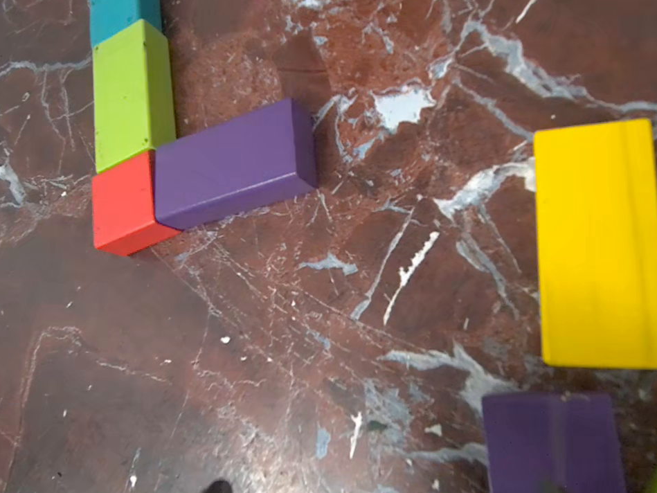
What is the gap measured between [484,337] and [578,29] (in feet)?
0.310

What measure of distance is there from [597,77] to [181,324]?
0.164m

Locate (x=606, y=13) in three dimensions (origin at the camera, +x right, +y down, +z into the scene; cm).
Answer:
(8.6, -6.7, 13.4)

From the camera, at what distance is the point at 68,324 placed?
0.698 feet

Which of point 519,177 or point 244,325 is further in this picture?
point 244,325

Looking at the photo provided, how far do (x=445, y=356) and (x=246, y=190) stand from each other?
0.084m

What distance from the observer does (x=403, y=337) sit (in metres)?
0.145

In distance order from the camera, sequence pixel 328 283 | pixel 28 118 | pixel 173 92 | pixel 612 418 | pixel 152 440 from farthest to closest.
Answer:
pixel 28 118 > pixel 173 92 > pixel 152 440 > pixel 328 283 > pixel 612 418

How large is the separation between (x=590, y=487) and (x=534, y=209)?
0.069 meters

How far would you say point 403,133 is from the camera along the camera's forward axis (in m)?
0.158

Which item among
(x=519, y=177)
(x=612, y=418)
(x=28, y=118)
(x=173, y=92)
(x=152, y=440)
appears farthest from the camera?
(x=28, y=118)

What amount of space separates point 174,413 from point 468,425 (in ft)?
0.348

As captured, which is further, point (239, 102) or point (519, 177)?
point (239, 102)

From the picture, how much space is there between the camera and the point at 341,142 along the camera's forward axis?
169mm

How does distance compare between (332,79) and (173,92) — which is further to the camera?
(173,92)

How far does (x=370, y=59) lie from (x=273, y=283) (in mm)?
84

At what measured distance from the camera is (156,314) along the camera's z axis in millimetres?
192

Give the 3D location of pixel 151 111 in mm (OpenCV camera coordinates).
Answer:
(-70, -51, 197)

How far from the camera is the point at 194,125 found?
203 millimetres

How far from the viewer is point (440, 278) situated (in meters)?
0.143

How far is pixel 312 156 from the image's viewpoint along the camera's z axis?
16.9 centimetres

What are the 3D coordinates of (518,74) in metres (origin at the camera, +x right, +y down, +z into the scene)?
(0.062, -0.052, 0.143)

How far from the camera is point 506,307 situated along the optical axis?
0.434ft
